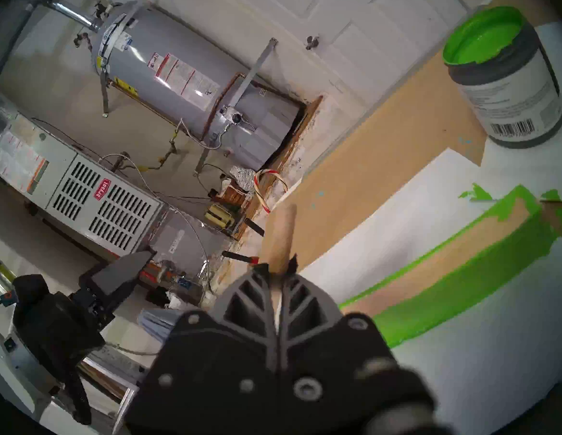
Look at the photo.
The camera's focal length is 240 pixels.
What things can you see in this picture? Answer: There's an open jar of green paint, a partly painted piece of wood on white paper, brown paper, a gray water heater, a vented metal unit, a white door and black robot grippers, one holding a wooden handle.
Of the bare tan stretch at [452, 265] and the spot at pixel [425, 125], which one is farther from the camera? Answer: the spot at pixel [425, 125]
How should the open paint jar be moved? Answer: Keep it upright and grip it firmly around its sides, moving slowly so the paint doesn't spill.
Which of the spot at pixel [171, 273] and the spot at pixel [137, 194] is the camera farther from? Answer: the spot at pixel [171, 273]
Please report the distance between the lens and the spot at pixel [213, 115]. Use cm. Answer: 144cm
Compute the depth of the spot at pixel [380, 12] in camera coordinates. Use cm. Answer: 89cm
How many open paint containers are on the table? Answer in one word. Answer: One
